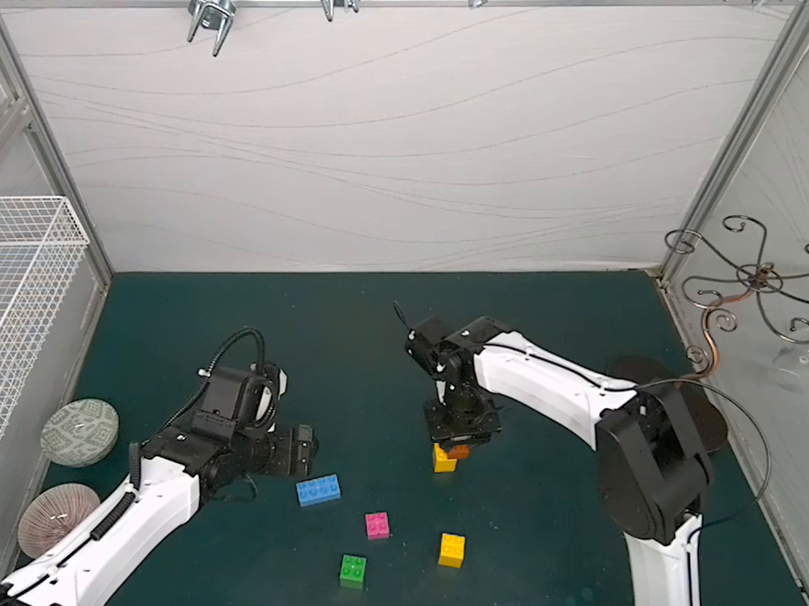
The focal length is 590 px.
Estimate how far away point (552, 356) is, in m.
0.642
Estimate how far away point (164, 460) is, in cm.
58.2
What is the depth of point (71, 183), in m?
1.078
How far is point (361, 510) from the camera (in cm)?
90.8
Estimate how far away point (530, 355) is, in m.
0.645
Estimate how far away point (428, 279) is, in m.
1.241
